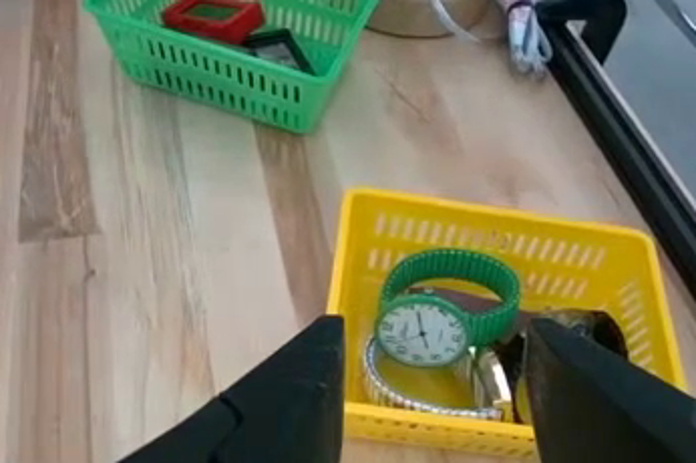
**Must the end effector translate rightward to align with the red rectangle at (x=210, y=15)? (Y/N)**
N

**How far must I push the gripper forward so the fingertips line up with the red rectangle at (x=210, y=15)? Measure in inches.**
13.9 inches

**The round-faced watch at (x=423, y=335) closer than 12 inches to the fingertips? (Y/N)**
Y

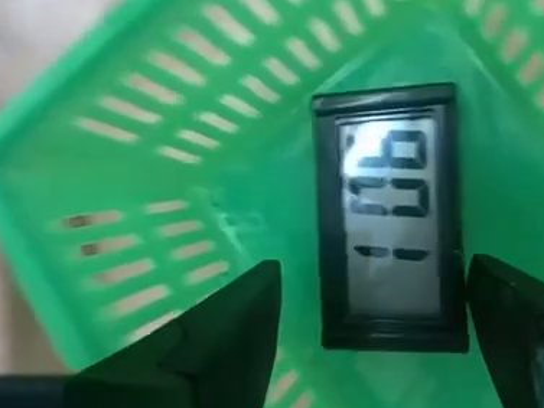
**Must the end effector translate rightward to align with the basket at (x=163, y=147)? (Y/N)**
N

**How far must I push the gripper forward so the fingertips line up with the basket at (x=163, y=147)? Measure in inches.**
0.5 inches

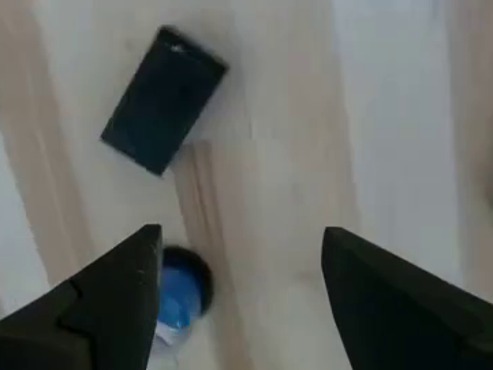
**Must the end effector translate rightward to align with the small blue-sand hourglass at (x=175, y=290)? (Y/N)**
N

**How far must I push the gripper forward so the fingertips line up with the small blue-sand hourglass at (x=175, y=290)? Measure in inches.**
3.6 inches

